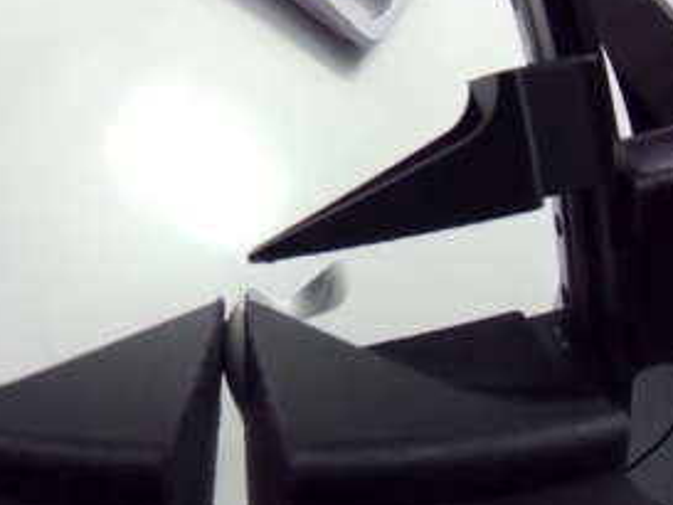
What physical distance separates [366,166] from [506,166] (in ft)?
0.87

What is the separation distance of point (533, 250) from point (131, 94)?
331 mm

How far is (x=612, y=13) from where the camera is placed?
1.82 meters

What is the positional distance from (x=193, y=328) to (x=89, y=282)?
0.689 feet

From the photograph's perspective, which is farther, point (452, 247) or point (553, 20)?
point (452, 247)

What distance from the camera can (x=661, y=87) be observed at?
1.86 m

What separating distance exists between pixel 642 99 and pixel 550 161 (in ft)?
7.40

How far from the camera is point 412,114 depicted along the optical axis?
0.42 meters

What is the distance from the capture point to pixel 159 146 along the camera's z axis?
1.016 ft

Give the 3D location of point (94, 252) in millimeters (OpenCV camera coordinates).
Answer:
(-126, 2, 274)

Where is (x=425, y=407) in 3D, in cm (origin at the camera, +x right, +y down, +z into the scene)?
(0.9, 1.5, 5.4)

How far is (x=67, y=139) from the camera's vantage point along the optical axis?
0.28 meters

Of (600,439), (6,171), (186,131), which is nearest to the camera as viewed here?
(600,439)

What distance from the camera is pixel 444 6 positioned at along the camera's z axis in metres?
0.50

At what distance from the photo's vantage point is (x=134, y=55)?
1.044 feet

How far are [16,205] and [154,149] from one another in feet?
0.29

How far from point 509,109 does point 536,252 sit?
35.5 centimetres

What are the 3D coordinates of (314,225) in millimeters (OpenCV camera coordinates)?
(-6, -7, 141)

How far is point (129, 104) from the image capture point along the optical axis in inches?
12.11

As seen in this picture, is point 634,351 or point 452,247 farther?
point 452,247

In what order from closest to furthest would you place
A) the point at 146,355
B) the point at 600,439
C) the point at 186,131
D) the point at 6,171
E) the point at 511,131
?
the point at 600,439 → the point at 146,355 → the point at 511,131 → the point at 6,171 → the point at 186,131

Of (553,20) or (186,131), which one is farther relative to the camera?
(186,131)

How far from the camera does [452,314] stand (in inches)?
15.00
